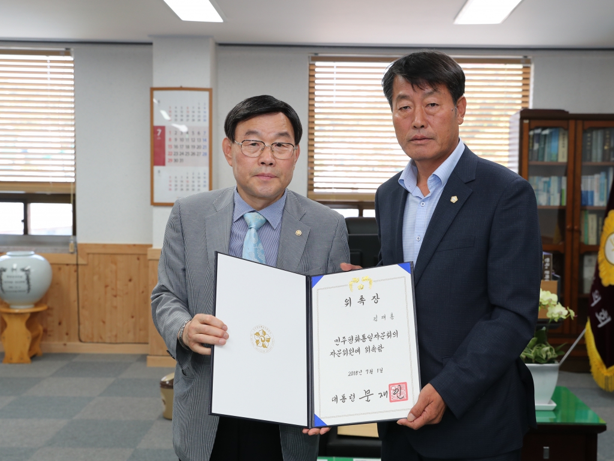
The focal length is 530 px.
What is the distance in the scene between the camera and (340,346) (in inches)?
48.2

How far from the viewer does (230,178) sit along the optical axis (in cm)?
475

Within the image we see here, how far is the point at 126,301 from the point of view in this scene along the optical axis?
480cm

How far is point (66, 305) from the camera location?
4824 millimetres

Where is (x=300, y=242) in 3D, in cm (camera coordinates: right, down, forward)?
(-2, 3, 140)

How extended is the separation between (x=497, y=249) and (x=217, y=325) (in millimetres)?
652

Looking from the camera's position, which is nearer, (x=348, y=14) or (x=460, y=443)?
(x=460, y=443)

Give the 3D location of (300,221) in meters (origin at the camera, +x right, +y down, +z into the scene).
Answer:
(-0.02, -0.03, 1.43)

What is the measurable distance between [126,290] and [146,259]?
1.07 feet

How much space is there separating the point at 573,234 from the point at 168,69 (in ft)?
11.9

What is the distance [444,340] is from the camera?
1.22m

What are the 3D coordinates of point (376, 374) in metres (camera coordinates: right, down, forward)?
(0.16, 0.33, 1.19)

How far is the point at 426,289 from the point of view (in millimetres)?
1224

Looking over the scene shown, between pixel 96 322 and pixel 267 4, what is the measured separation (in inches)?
123

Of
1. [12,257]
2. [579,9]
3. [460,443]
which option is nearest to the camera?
[460,443]

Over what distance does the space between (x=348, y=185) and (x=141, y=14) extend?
2149 mm

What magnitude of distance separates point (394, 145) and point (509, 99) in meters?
1.10

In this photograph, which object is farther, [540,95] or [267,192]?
[540,95]

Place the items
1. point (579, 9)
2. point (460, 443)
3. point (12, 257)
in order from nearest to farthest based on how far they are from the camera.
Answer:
1. point (460, 443)
2. point (579, 9)
3. point (12, 257)

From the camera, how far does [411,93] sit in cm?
127

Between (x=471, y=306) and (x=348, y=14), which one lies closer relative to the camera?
(x=471, y=306)

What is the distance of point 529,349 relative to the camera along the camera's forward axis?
7.37 feet

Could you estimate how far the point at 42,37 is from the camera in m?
4.56
